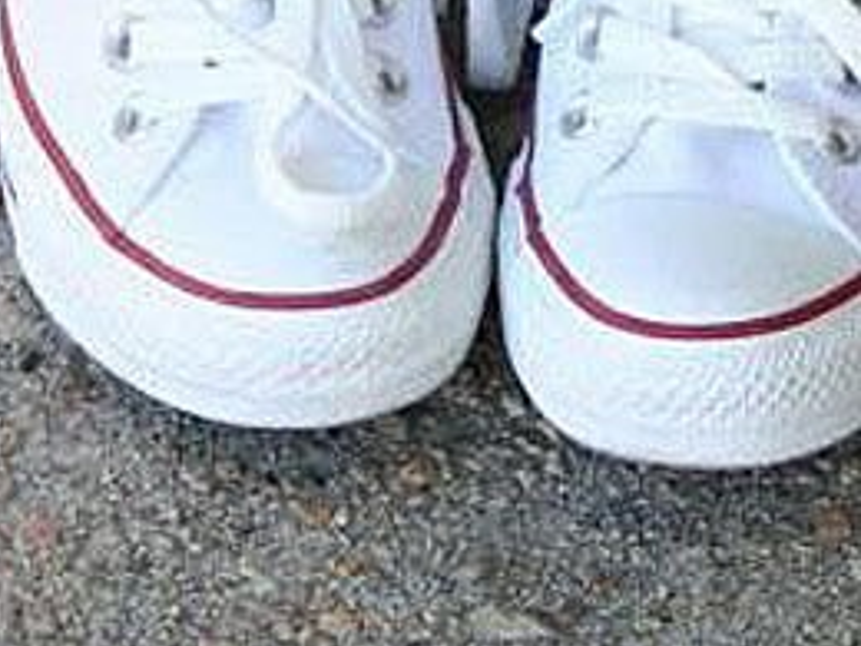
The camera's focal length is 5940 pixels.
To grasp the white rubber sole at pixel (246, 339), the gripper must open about 0.10 meters.
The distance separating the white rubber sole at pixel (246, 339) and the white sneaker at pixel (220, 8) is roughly 0.07 meters.
